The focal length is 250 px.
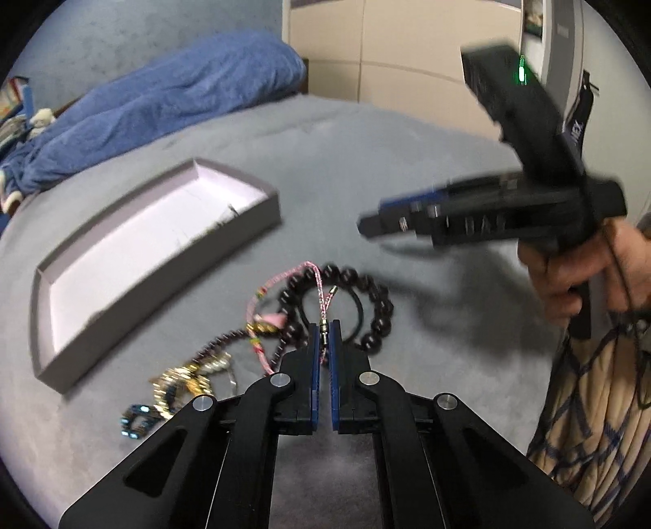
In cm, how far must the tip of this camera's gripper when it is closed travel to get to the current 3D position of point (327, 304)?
5.0

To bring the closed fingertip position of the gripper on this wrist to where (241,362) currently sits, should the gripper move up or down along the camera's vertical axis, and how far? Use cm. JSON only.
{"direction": "down", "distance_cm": 2.7}

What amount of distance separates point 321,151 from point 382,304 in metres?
0.332

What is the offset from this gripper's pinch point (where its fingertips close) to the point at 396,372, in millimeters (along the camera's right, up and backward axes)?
(45, -31, -15)

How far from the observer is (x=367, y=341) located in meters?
0.153

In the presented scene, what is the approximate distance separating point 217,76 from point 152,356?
103.8 centimetres

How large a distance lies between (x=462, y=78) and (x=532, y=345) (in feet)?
4.095

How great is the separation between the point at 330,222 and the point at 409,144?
0.337 m

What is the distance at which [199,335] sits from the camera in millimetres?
162

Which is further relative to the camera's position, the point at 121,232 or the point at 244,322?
the point at 121,232

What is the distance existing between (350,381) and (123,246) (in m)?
0.295

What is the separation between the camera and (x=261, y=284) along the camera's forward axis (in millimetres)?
197

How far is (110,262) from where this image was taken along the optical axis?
0.679 feet

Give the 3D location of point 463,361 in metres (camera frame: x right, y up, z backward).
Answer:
(0.096, -0.065, -0.147)

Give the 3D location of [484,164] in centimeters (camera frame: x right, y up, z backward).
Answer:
(32.7, 21.6, -40.8)

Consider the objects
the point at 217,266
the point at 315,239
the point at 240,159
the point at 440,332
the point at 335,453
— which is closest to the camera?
the point at 335,453

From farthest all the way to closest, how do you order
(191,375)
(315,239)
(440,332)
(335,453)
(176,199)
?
(176,199) > (315,239) > (440,332) > (191,375) > (335,453)

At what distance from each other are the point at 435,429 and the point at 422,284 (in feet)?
0.504

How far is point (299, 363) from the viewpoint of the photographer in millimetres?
88

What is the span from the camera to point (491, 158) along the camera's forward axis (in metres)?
0.428

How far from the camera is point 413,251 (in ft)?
0.744

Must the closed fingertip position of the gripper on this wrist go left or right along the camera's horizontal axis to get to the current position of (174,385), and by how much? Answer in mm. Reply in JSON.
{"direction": "left", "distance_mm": 94}

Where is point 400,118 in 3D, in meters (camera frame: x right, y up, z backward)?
(0.217, 0.434, -0.605)

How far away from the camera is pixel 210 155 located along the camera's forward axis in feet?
1.364

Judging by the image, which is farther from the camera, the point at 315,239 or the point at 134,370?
the point at 315,239

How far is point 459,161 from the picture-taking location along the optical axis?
411 millimetres

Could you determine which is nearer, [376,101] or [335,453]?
[335,453]
